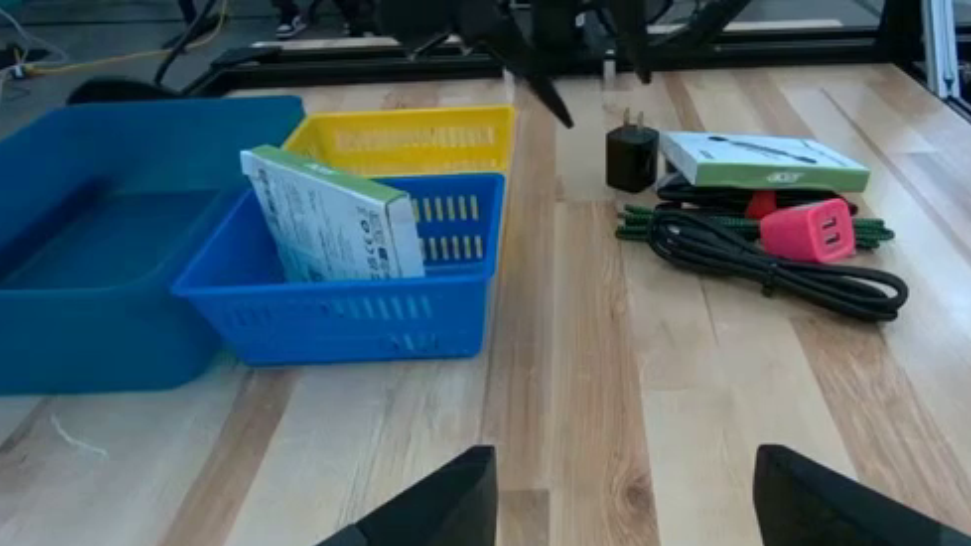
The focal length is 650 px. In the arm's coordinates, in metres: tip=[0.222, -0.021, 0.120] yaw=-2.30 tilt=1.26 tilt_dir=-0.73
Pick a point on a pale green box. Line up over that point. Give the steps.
Pale green box: at (332, 215)
Going straight down, the gripper lands: below the picture
Gap right in the picture ≈ -0.131 m
Gap up in the picture ≈ 0.221 m
Picture right, in the arm's axes = (cos(yaw), sin(yaw)) = (cos(-2.30), sin(-2.30)) = (-0.666, -0.746)
Picture up, in the arm's axes = (-sin(yaw), cos(yaw)) = (0.746, -0.666)
Move = gap right × picture right + gap up × picture up = -0.131 × (-0.666, -0.746) + 0.221 × (0.746, -0.666) = (0.252, -0.049) m
Goal = tip + move = (0.222, -0.021) + (0.252, -0.049) = (0.474, -0.070) m
Distance to move = √(0.252² + (-0.049)²) = 0.257 m
Lined up before the move (within 0.02 m)? 0.257 ≥ 0.02, so no
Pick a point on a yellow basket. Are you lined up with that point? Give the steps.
Yellow basket: at (402, 136)
Going straight down, the gripper lands: below the picture
Gap right in the picture ≈ -0.138 m
Gap up in the picture ≈ 0.402 m
Picture right, in the arm's axes = (cos(yaw), sin(yaw)) = (cos(-2.30), sin(-2.30)) = (-0.666, -0.746)
Picture up, in the arm's axes = (-sin(yaw), cos(yaw)) = (0.746, -0.666)
Move = gap right × picture right + gap up × picture up = -0.138 × (-0.666, -0.746) + 0.402 × (0.746, -0.666) = (0.392, -0.165) m
Goal = tip + move = (0.222, -0.021) + (0.392, -0.165) = (0.614, -0.186) m
Distance to move = √(0.392² + (-0.165)²) = 0.425 m
Lined up (within 0.02 m)? 0.425 ≥ 0.02, so no
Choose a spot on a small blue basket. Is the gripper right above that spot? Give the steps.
Small blue basket: at (352, 296)
Going straight down, the gripper lands: below the picture
Gap right in the picture ≈ -0.116 m
Gap up in the picture ≈ 0.184 m
Picture right, in the arm's axes = (cos(yaw), sin(yaw)) = (cos(-2.30), sin(-2.30)) = (-0.666, -0.746)
Picture up, in the arm's axes = (-sin(yaw), cos(yaw)) = (0.746, -0.666)
Move = gap right × picture right + gap up × picture up = -0.116 × (-0.666, -0.746) + 0.184 × (0.746, -0.666) = (0.215, -0.036) m
Goal = tip + move = (0.222, -0.021) + (0.215, -0.036) = (0.437, -0.057) m
Distance to move = √(0.215² + (-0.036)²) = 0.218 m
Lined up (within 0.02 m)? 0.218 ≥ 0.02, so no
